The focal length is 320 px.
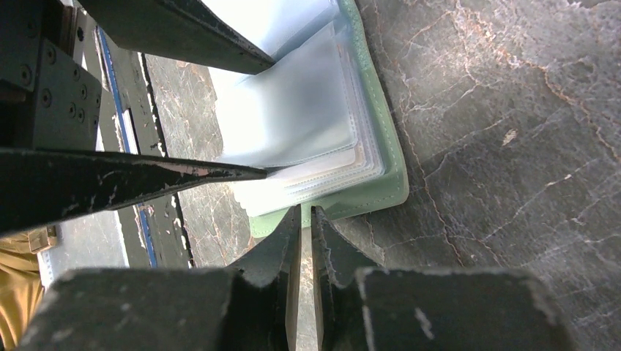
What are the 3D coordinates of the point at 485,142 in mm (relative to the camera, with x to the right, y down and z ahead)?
(63, -12, 112)

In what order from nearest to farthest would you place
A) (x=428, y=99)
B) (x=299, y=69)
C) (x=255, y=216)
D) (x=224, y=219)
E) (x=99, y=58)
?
(x=428, y=99)
(x=299, y=69)
(x=255, y=216)
(x=224, y=219)
(x=99, y=58)

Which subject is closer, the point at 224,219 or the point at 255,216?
the point at 255,216

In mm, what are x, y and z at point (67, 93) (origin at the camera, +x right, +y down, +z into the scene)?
(-91, -31, 118)

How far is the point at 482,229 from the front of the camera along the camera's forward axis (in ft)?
0.376

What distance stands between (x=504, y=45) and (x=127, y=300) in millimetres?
126

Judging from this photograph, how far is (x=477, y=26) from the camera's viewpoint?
11.0cm

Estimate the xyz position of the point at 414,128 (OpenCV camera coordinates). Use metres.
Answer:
(0.043, -0.019, 0.127)

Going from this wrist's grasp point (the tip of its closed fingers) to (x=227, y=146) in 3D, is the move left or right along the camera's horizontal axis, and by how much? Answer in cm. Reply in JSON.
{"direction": "left", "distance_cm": 4.5}

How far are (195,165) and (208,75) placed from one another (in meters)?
0.116

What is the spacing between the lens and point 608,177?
92 mm

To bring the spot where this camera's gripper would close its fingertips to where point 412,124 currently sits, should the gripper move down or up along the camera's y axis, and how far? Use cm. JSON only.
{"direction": "up", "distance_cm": 3.8}

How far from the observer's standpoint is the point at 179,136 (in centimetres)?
24.4

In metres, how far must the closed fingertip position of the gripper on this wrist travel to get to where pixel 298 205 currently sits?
0.005

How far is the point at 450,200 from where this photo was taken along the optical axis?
12.1 centimetres

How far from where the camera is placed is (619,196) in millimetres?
91

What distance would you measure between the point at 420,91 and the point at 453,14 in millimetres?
29

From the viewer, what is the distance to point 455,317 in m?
0.031

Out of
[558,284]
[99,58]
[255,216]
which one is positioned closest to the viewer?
[558,284]

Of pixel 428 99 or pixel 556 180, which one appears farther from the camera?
pixel 428 99

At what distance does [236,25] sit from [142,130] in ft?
0.512

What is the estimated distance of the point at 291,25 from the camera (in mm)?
153

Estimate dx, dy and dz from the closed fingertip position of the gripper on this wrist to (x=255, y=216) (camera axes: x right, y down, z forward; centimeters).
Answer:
(-3.0, 0.7, 3.7)

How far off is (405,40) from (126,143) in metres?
0.280

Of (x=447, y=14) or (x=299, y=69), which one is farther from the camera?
(x=299, y=69)

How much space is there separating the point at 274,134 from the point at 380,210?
0.064 meters

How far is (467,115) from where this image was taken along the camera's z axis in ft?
0.376
